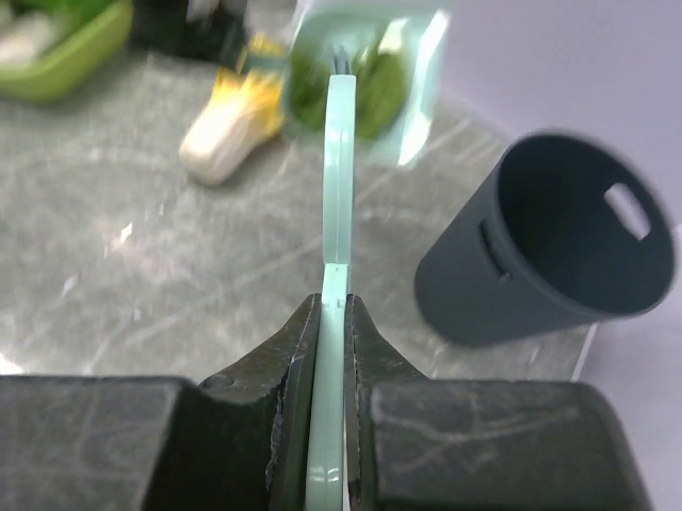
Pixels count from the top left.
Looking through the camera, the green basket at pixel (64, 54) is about 52.3 cm away.
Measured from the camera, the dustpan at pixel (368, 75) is 35.8 cm away.
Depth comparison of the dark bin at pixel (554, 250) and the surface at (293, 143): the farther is the surface at (293, 143).
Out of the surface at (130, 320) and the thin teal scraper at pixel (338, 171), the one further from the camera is the surface at (130, 320).
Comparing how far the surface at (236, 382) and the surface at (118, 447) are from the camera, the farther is the surface at (236, 382).
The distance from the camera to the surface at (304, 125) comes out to 36.2 cm.
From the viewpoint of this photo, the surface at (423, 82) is 35.6 cm away.
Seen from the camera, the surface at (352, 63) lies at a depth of 36.8 cm.
